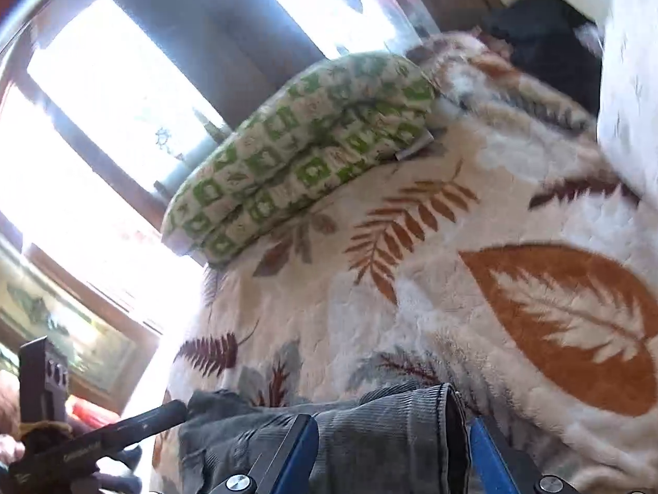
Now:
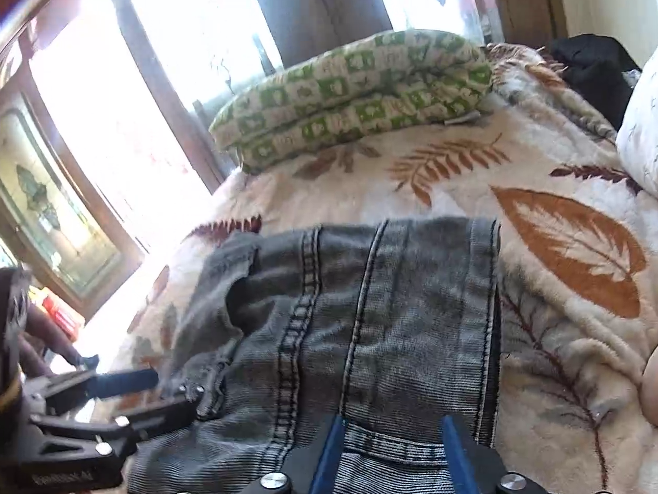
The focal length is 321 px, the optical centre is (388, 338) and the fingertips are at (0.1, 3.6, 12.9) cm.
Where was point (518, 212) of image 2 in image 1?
[499, 288]
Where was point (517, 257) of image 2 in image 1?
[502, 376]
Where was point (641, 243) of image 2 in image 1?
[654, 287]
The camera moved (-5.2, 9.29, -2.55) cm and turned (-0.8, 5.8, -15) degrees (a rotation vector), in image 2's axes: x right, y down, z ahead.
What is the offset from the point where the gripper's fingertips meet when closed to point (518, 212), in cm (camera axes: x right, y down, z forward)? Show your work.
Same point in image 1: (499, 288)
Lens distortion: too large to triangulate
Estimated depth ≈ 25.8 cm
Right of the camera ≈ 11.8 cm
Down from the camera ≈ -11.3 cm
Offset = (right, down, depth) - fingertips = (11.8, -11.3, 25.8) - (0.1, 3.6, 12.9) = (11.7, -14.9, 12.9) cm
Between the fingers? no
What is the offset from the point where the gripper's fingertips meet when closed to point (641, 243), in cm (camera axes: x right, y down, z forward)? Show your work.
Same point in image 1: (654, 287)
Lens distortion: too large to triangulate
Estimated depth ≈ 20.8 cm
Right of the camera ≈ 22.3 cm
Down from the camera ≈ -8.3 cm
Offset = (right, down, depth) - fingertips = (22.3, -8.3, 20.8) - (0.1, 3.6, 12.9) = (22.2, -11.9, 7.9) cm
Between the fingers? no
